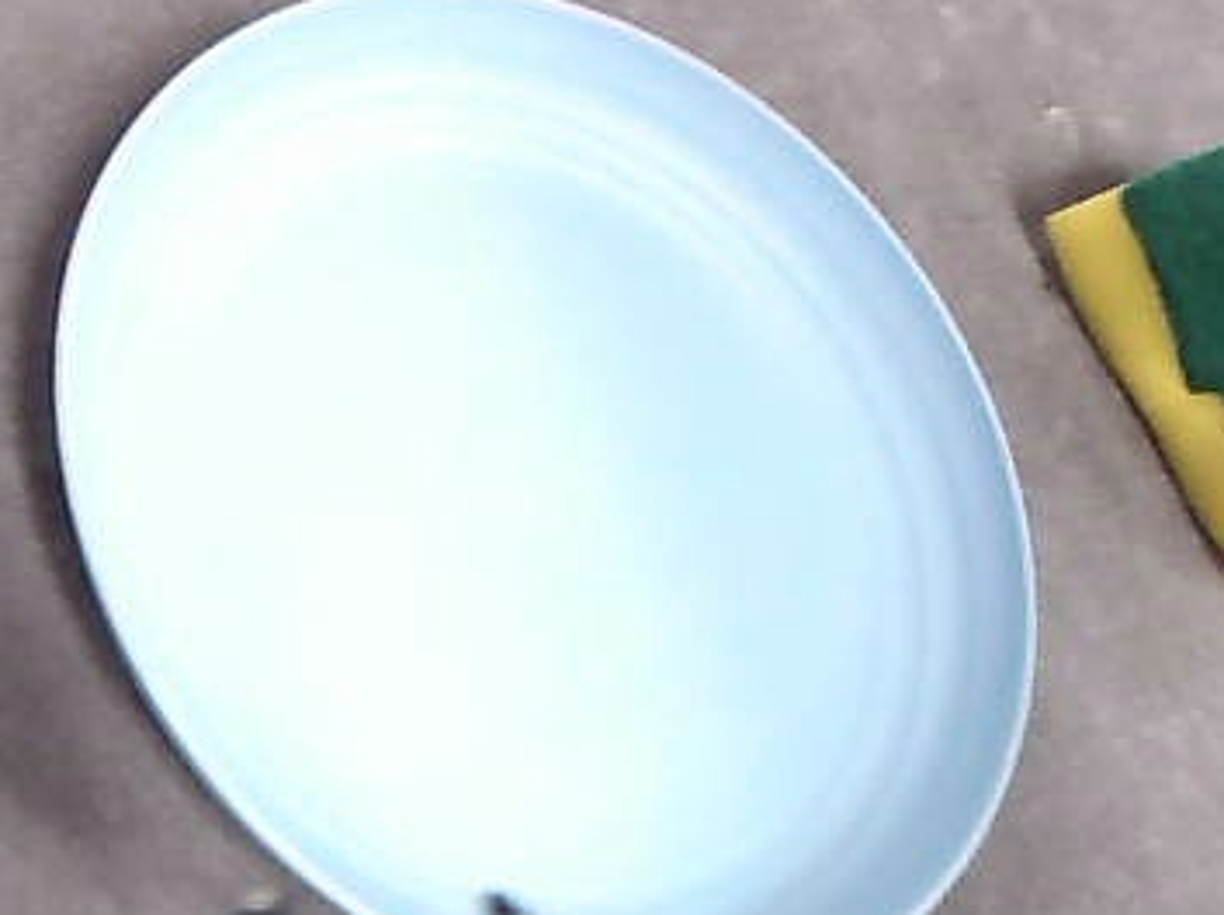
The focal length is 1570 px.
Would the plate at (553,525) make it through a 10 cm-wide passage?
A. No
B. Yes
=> A.
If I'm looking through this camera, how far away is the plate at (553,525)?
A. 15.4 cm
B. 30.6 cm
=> B.
